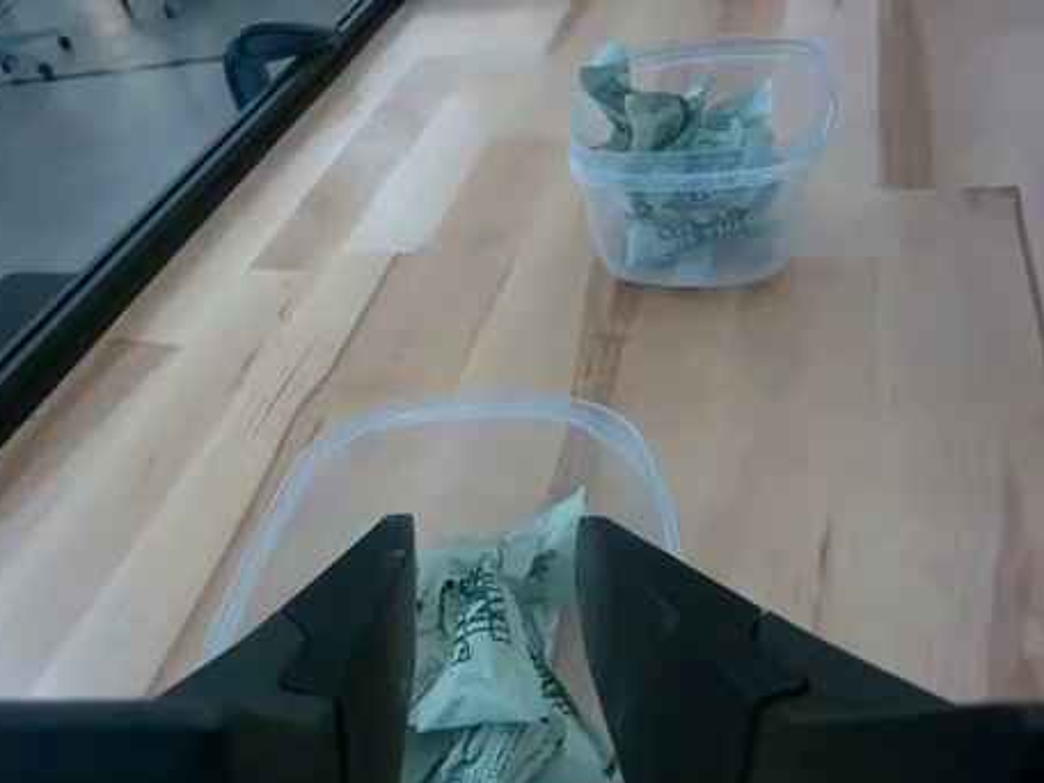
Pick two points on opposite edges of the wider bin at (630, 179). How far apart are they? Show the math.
Real span ~ 7.4 cm
Edges: (571, 162), (813, 162)
Apparent span = 813 - 571 = 242 px
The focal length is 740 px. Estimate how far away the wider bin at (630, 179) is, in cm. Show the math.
Distance from the camera = focal length * real span / apparent span = 740 * 7.4 / 242 = 22.6 cm
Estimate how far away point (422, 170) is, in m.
0.375
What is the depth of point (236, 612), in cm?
22.2
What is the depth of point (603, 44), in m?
0.424
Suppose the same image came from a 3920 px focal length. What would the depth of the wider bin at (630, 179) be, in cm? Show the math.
Distance from the camera = focal length * real span / apparent span = 3920 * 7.4 / 242 = 119.9 cm
